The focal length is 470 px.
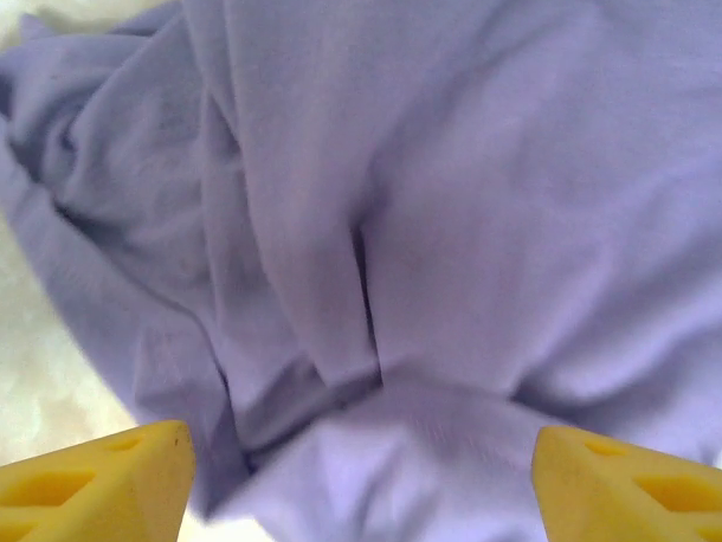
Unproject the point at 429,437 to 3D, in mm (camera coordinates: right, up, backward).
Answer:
(23, -57, -157)

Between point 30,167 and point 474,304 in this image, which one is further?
point 30,167

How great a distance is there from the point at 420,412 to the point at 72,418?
0.17 meters

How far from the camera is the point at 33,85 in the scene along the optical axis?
192 mm

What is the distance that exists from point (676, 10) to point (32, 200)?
24.6 cm

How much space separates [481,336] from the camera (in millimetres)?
159

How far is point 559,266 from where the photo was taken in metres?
0.16

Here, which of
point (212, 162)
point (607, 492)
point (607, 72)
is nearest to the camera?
point (607, 492)

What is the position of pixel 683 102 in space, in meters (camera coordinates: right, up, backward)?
(0.103, 0.054, -0.147)

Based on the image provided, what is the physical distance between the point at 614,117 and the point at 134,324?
201 mm

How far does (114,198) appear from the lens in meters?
0.19

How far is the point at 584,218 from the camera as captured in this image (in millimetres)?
157

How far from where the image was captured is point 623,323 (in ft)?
0.51

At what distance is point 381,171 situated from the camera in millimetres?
159

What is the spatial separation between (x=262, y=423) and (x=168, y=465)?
9.8 centimetres

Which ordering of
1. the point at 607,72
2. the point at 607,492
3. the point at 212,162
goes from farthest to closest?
the point at 212,162
the point at 607,72
the point at 607,492

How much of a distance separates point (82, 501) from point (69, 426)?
7.37 inches

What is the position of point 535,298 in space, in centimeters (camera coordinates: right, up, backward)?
(6.0, -1.0, -16.0)

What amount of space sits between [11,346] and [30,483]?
19.2 centimetres

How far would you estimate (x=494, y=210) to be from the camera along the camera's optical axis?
0.525ft

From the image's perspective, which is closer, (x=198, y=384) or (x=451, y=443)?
(x=451, y=443)

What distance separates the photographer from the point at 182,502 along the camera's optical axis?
0.09 meters

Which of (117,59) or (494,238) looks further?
(117,59)
